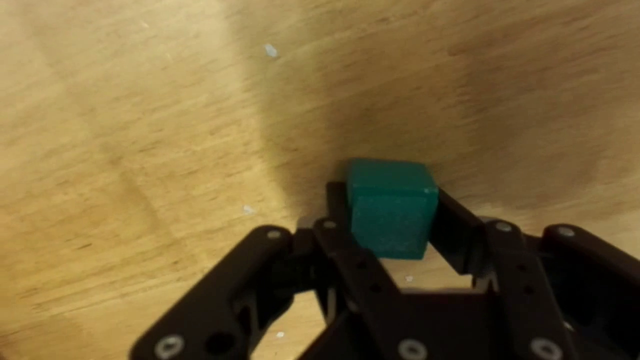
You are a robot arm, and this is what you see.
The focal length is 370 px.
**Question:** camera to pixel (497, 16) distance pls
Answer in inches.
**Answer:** 5.1 inches.

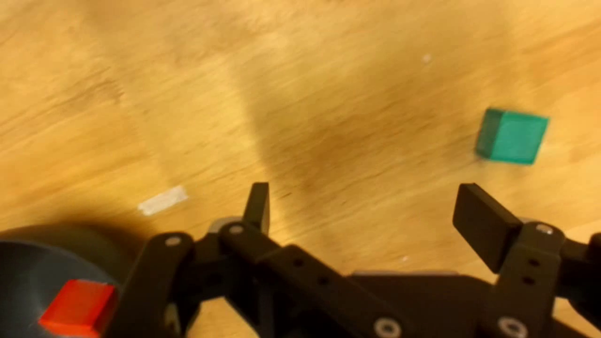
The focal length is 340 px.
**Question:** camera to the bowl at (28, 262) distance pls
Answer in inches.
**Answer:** 11.4 inches.

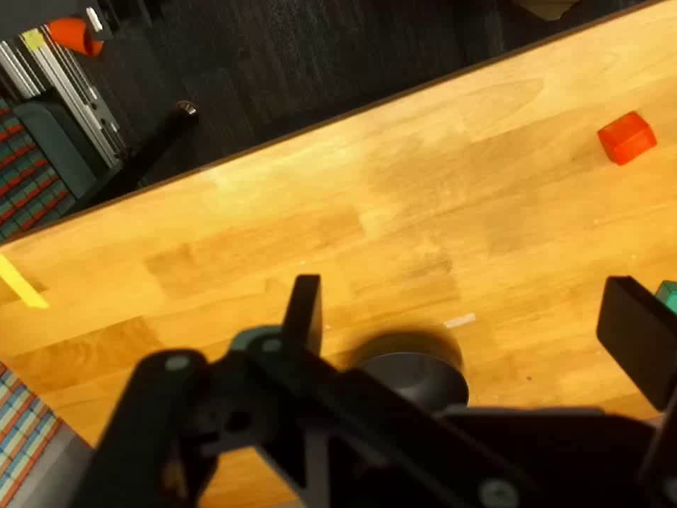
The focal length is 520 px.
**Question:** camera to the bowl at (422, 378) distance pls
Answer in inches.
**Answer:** 28.2 inches.

